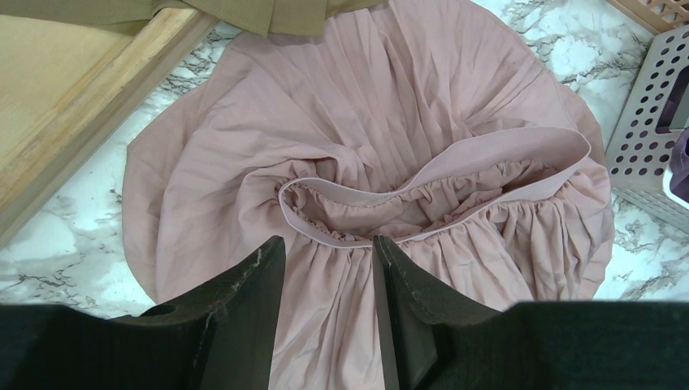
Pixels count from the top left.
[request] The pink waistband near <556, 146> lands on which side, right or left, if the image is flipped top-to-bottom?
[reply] Right
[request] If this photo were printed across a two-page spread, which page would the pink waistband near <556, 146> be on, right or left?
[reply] Right
